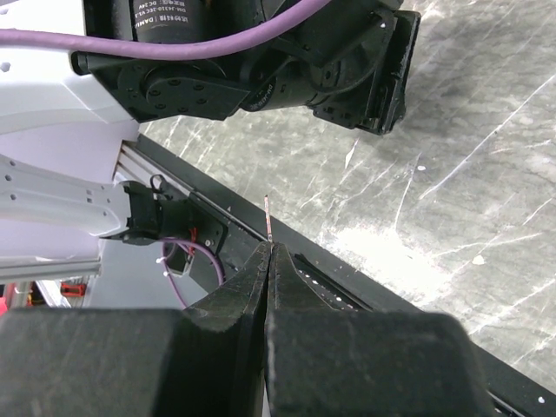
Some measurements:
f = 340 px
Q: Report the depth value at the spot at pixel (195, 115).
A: 8.5 inches.
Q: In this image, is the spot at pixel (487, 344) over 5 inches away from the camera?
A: Yep.
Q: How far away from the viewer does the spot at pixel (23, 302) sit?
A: 44.4 inches.
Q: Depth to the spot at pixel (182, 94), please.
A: 7.5 inches.
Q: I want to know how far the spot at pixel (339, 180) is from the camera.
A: 16.6 inches.
